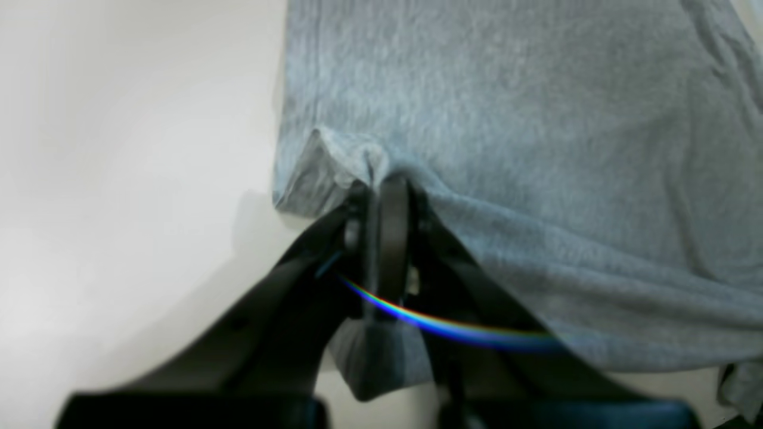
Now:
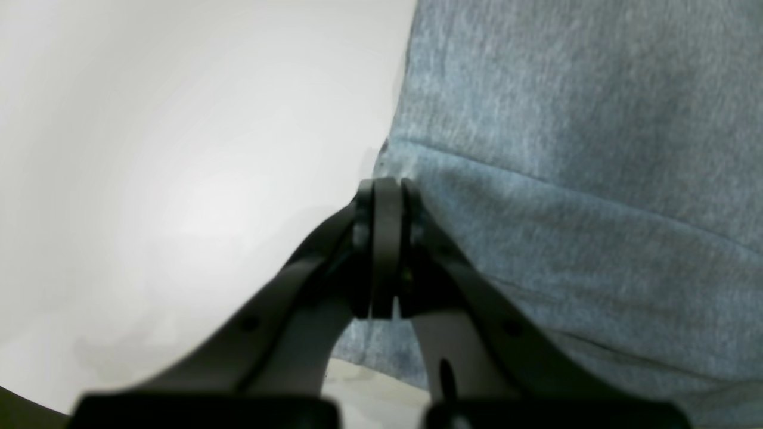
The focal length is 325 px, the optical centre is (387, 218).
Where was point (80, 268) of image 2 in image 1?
out of view
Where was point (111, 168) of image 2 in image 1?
out of view
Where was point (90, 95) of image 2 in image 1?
out of view
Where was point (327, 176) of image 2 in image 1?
[156, 204]
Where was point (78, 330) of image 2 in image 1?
out of view
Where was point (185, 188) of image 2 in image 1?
out of view
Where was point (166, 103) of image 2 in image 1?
out of view
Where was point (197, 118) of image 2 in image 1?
out of view
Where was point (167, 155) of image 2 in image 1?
out of view
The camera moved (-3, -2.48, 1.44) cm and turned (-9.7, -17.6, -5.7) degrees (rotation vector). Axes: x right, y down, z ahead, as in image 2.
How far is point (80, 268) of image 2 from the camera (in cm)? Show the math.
In image 1: out of view, so can't triangulate
Depth ≈ 17.6 cm
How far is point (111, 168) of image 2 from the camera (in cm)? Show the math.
In image 1: out of view, so can't triangulate
Depth ≈ 17.4 cm
